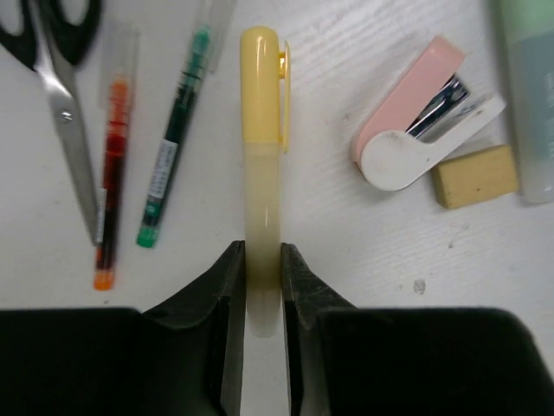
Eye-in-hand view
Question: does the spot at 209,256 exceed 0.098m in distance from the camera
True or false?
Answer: True.

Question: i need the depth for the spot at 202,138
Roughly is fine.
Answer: 0.17m.

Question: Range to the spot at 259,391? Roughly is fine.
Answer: 0.20m.

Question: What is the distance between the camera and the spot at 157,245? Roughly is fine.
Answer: 0.19m.

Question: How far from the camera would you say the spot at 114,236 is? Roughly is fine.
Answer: 0.19m.

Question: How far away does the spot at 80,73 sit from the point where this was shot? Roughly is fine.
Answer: 0.17m.

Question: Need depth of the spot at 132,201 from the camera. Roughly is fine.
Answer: 0.18m.

